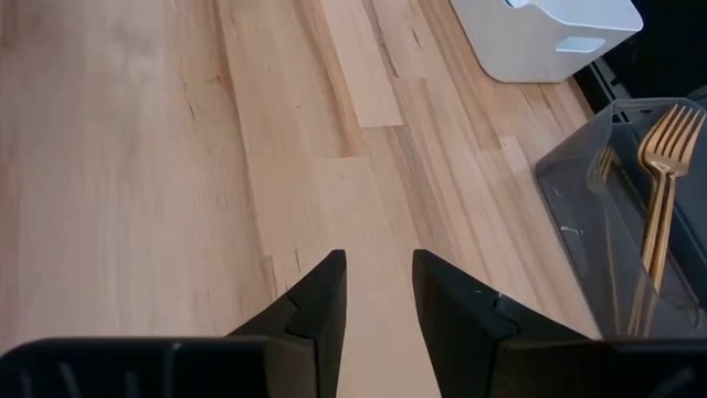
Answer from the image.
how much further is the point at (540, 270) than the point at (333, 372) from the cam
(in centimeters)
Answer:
21.7 centimeters.
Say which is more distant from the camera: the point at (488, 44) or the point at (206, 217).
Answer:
The point at (488, 44).
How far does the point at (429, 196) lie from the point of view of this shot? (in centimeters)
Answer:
28.6 centimeters.
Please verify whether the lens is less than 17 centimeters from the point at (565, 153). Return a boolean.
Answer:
False
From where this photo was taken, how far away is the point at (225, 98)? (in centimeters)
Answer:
26.4 centimeters.
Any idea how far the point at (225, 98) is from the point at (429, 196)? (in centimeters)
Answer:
17.1 centimeters.
